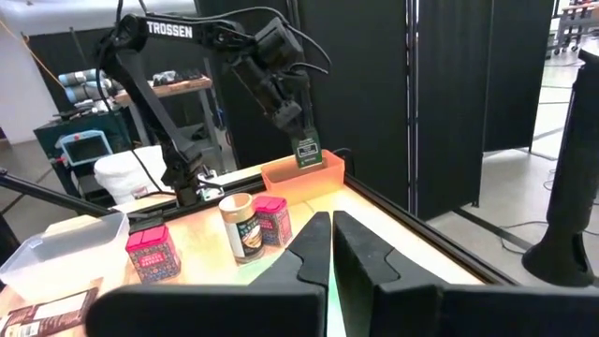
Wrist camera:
### What's the straight distance from the jar @ (243, 229) over to pixel (191, 111)?
Options: 3.4 metres | 1.8 metres
3.4 metres

### Estimate the distance between the camera and pixel (556, 109).
Options: 1.8 metres | 0.5 metres | 3.4 metres | 1.0 metres
3.4 metres

### Estimate depth: the jar @ (243, 229).
Options: 0.5 metres | 0.1 metres | 0.2 metres
0.5 metres

### How far back is pixel (36, 21) relative to pixel (51, 159), as seen by the camera?
Options: 5.7 metres | 2.9 metres | 1.5 metres
1.5 metres

### What is the distance between pixel (36, 21) and pixel (51, 159), measured point to point?
Options: 2.7 metres | 1.5 metres | 4.8 metres
2.7 metres

### Distance of pixel (191, 111) from the lens?
Options: 1.8 metres | 7.1 metres | 3.6 metres
3.6 metres

